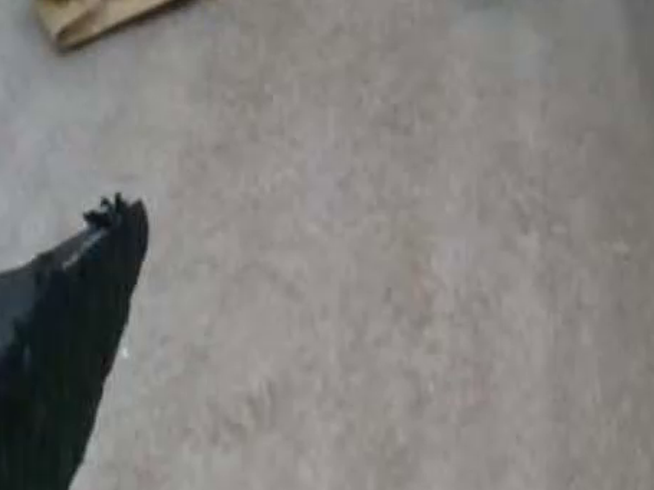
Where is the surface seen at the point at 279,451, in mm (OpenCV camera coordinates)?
(-24, 82, 377)

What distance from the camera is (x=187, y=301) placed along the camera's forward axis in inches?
16.80

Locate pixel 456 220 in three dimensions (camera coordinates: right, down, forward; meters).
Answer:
(0.087, -0.012, 0.460)

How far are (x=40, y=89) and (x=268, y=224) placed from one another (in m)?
0.197

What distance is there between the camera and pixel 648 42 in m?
0.559

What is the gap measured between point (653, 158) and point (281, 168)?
0.879 feet

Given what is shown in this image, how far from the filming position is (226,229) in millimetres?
456

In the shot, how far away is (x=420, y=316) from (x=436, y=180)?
89 millimetres

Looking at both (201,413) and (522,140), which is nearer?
(201,413)

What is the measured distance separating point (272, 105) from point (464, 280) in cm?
17.7

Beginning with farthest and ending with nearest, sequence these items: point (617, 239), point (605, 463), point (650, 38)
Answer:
point (650, 38) > point (617, 239) > point (605, 463)

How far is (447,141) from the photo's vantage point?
1.634 feet

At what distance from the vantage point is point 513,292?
42.9 cm

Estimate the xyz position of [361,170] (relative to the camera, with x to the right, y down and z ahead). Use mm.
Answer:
(25, -39, 483)

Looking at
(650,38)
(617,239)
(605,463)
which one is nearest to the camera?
(605,463)

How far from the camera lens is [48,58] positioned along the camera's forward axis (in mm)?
543

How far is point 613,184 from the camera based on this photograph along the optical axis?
0.477m

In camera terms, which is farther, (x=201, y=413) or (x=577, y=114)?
(x=577, y=114)

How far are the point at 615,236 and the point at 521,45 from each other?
0.160 m

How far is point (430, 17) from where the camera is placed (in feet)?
1.875

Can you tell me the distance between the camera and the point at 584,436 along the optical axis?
379mm

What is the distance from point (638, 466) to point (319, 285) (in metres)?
0.198

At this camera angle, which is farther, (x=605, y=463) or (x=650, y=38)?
(x=650, y=38)
